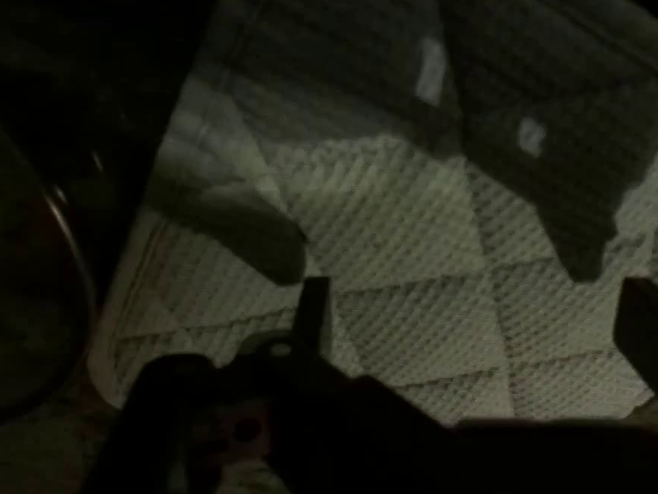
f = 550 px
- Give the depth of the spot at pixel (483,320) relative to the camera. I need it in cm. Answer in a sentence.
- Its depth is about 17.7 cm.
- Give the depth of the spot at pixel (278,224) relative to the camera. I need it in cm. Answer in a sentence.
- Its depth is about 15.6 cm.
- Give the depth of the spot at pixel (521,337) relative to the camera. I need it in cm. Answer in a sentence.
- Its depth is about 18.1 cm.
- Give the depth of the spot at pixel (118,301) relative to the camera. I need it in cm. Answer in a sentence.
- Its depth is about 17.6 cm.
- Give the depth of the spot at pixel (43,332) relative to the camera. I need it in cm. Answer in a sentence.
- Its depth is about 19.7 cm.
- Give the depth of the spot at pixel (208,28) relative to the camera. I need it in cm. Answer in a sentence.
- Its depth is about 12.5 cm.
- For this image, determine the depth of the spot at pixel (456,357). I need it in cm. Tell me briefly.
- Roughly 18.7 cm from the viewpoint.
